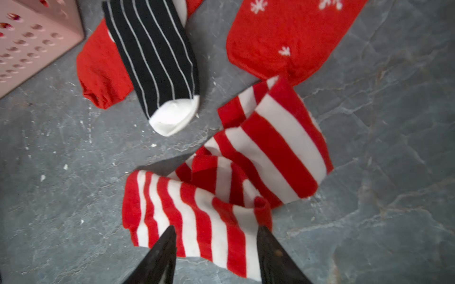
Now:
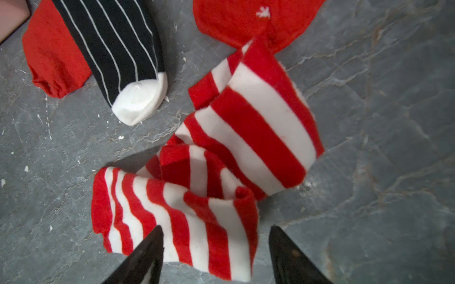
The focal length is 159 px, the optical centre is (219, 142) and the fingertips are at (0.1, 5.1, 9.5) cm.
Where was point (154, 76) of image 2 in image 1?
[188, 96]
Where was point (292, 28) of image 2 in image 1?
[309, 65]
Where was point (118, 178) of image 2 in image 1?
[151, 180]
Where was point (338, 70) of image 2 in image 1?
[346, 101]
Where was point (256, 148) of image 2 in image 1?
[276, 162]
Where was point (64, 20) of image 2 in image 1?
[117, 47]
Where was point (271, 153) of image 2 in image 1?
[289, 168]
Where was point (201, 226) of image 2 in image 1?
[223, 228]
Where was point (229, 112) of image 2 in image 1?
[256, 132]
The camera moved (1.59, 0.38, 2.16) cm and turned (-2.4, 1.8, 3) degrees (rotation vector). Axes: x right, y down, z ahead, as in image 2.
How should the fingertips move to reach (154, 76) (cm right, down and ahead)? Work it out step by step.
Same point in image 1: (188, 96)
Lens distortion: small
Corrected for the turn = (188, 96) rotated by (2.4, -1.8, -3) degrees = (180, 90)
Parallax in x = 180 - 154 = 26 px
Pixels from centre = 180 - 219 = -39 px
Depth = (focal length * move right - pixels from centre * move ahead) / parallax = (159 * 1.59 - (-39) * 2.16) / 26 = (252.81 - (-84.24)) / 26 = 337.05 / 26 = 13.0 cm
Right of the camera ~ -5.3 cm
Down from the camera ~ -5.0 cm
From the fingertips = (right, down, depth) - fingertips = (-5.3, -5.0, 13.0) - (0.1, 5.1, 9.5) = (-5.4, -10.1, 3.5) cm
If I closed now, would that point be between the fingertips? no
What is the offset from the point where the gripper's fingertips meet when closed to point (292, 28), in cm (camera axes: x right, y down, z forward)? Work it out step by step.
Same point in image 1: (309, 65)
Lens distortion: small
Corrected for the turn = (309, 65) rotated by (2.4, -1.8, -3) degrees = (300, 53)
Parallax in y = 53 - 28 = 25 px
Pixels from centre = 53 - 142 = -89 px
Depth = (focal length * move down - pixels from centre * move ahead) / parallax = (159 * 0.38 - (-89) * 2.16) / 25 = (60.42 - (-192.24)) / 25 = 252.66 / 25 = 10.1 cm
Right of the camera ~ 4.7 cm
Down from the camera ~ -6.8 cm
From the fingertips = (right, down, depth) - fingertips = (4.7, -6.8, 10.1) - (0.1, 5.1, 9.5) = (4.6, -11.9, 0.6) cm
If I closed now, would that point be between the fingertips? no
